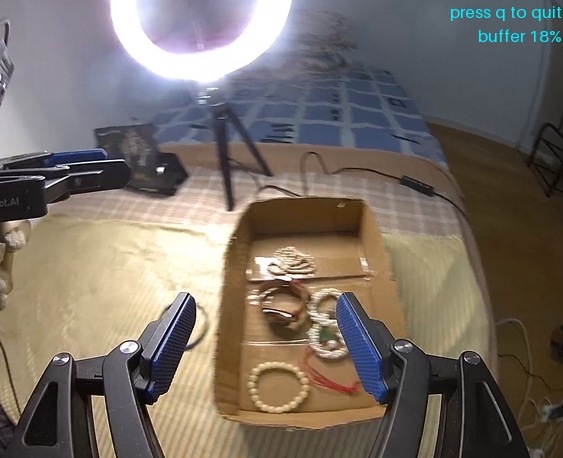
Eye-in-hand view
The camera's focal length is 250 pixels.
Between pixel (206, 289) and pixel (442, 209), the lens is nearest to pixel (206, 289).
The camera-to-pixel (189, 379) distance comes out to 23.6 centimetres.
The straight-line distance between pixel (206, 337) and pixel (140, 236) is 22.2 centimetres.
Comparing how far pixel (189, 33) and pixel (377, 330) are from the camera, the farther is pixel (189, 33).
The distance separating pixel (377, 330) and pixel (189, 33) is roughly 38.5 centimetres.
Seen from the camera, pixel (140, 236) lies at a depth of 38.5 centimetres.
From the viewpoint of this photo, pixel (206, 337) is 27.1 centimetres away.
